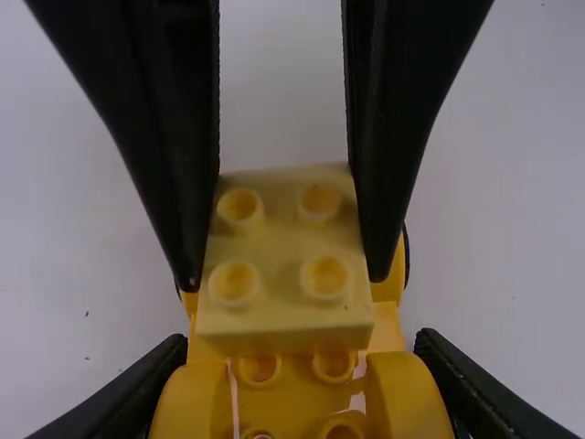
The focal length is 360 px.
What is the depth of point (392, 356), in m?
0.077
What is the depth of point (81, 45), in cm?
4.6
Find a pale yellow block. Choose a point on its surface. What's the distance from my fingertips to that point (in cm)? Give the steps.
Where the fingertips would meet: pixel (302, 352), depth: about 9.5 cm
Pale yellow block: pixel (279, 272), depth: about 6.9 cm
Forward = object depth - fingertip depth = 6.9 - 9.5 = -2.6 cm
Right of the fingertips: about -0.5 cm
Down from the fingertips: about -2.5 cm
Straight-line distance = sqrt(forward^2 + right^2 + down^2) = sqrt((-2.6)^2 + (-0.5)^2 + (-2.5)^2) = 3.6 cm
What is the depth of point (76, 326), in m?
0.106
